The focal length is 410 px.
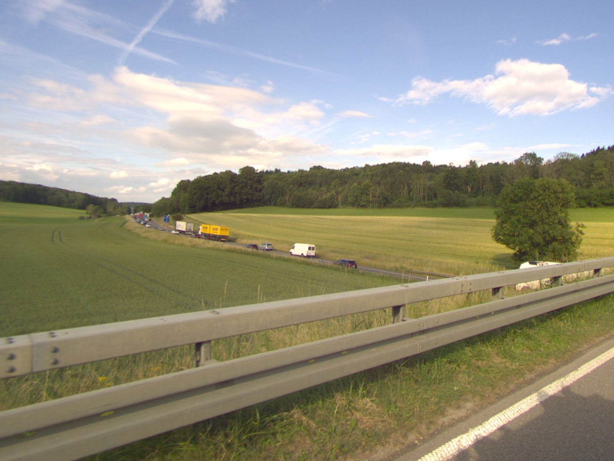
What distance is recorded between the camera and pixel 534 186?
181 ft

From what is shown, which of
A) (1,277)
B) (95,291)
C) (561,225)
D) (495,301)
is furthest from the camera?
(561,225)

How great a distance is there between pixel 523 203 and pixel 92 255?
64870mm

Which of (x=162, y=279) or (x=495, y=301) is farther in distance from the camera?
(x=162, y=279)

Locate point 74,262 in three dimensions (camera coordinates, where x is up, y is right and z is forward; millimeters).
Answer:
(-4011, -29887, 54634)

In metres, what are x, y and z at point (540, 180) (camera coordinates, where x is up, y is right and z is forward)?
(6.67, 32.21, 55.60)

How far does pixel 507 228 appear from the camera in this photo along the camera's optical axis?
188 feet

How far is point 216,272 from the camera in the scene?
50639 mm

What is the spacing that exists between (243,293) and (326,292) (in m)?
7.68

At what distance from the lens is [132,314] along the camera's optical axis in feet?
97.2

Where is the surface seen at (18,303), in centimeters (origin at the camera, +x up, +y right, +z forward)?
(-517, -2126, 3158)

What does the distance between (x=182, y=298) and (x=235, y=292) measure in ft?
16.3

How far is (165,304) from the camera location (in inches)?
1307

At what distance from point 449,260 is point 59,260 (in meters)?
56.3

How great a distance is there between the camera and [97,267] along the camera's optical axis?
52.6 meters

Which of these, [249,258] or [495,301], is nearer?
[495,301]

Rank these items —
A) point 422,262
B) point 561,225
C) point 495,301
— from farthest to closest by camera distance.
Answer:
point 422,262
point 561,225
point 495,301

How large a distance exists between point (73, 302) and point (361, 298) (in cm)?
2385

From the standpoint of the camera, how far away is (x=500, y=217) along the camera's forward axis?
60.4m

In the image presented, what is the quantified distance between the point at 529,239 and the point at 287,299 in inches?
1443

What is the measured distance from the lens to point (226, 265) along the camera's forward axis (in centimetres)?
5755

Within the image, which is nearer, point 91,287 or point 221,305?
point 221,305

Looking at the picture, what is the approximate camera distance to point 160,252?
75.3 metres
